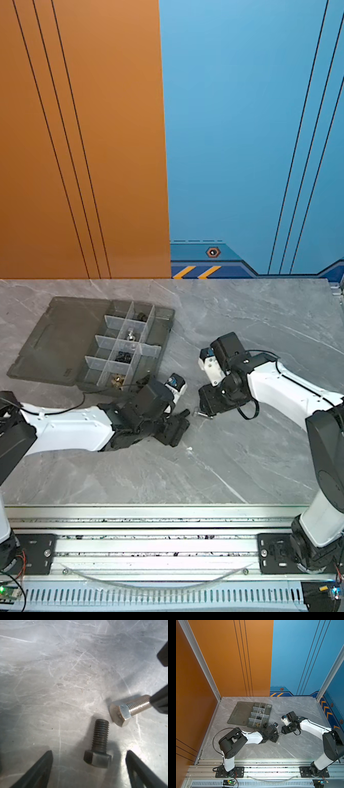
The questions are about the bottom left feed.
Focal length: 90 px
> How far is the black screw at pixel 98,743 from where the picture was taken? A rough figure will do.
90 millimeters
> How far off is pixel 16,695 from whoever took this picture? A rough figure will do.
114 millimeters
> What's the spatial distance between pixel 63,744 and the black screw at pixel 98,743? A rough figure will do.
40 millimeters
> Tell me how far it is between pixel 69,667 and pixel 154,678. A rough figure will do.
118 millimeters
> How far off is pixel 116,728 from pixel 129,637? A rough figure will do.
130 millimeters
